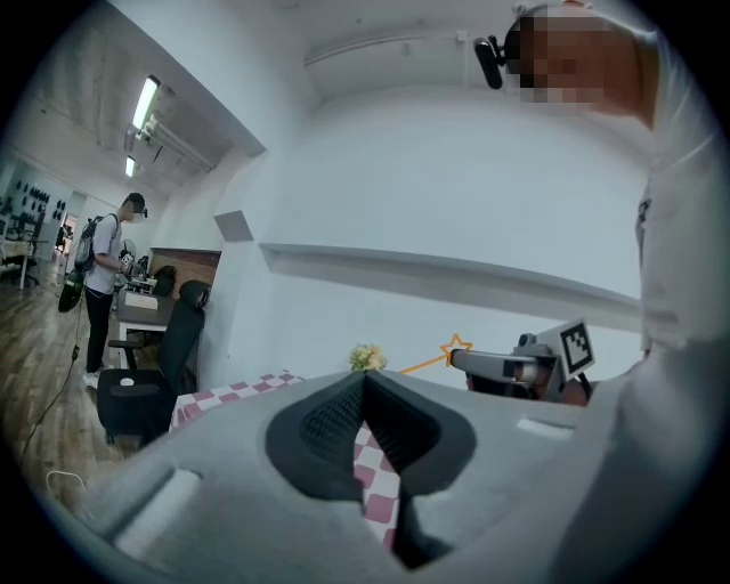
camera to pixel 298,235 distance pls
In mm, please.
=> 877
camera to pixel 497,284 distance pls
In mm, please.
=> 696
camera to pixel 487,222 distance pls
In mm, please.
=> 611
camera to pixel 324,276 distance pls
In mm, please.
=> 970
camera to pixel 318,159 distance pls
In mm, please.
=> 980
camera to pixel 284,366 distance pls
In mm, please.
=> 946
